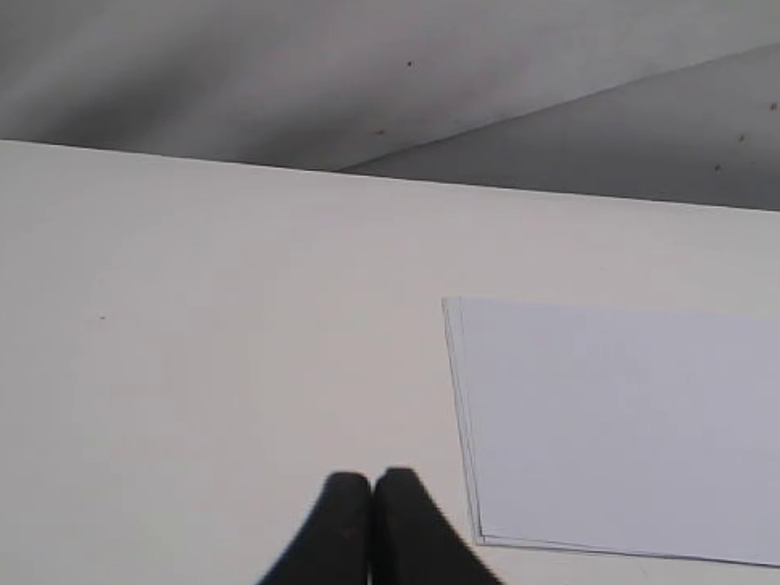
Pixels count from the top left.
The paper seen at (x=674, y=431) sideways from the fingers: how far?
right: 0.163 meters
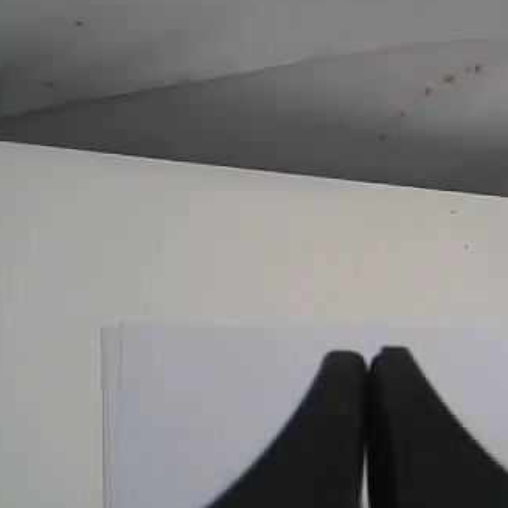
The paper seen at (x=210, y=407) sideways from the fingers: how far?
left: 0.094 meters
